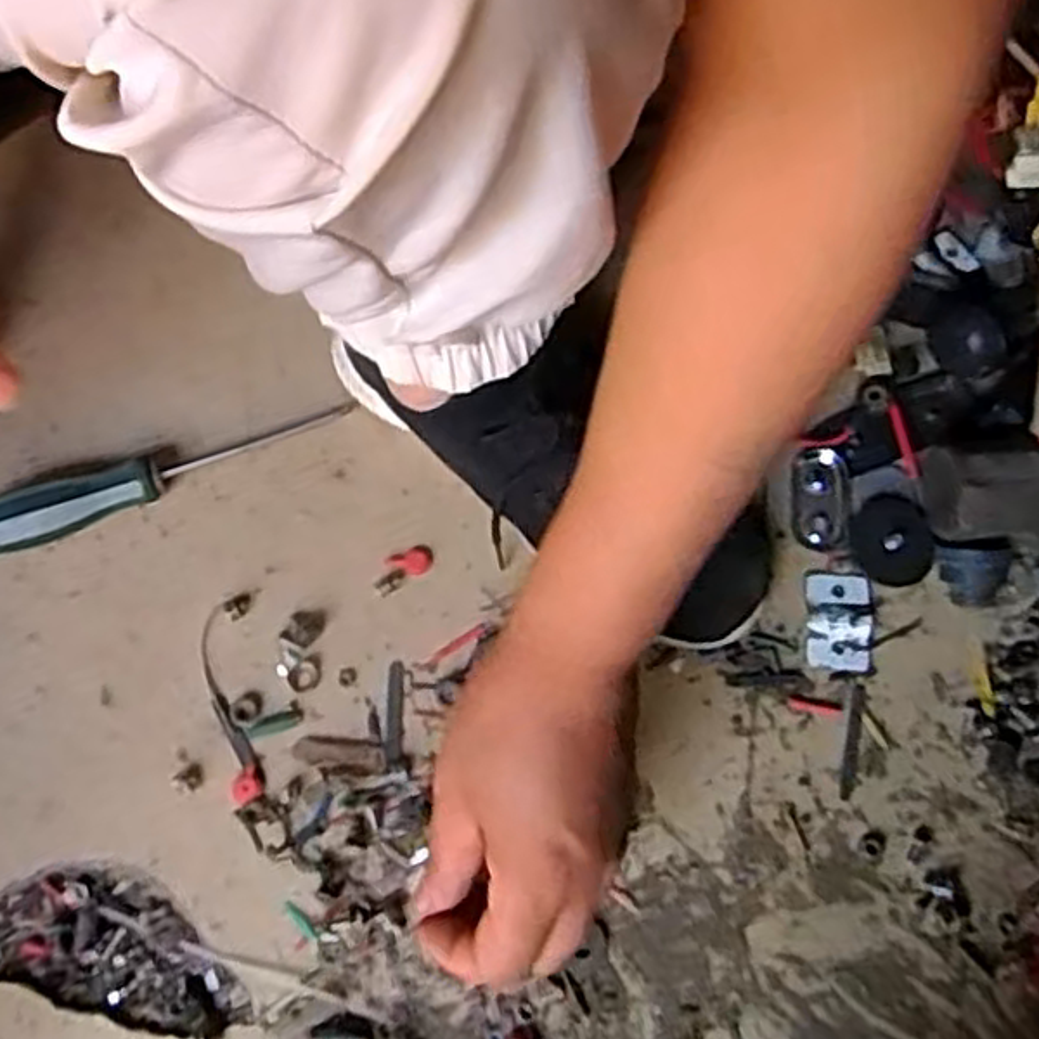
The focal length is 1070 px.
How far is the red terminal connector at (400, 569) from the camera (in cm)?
50.9
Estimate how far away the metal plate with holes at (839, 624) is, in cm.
49.1
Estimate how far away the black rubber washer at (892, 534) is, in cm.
50.2
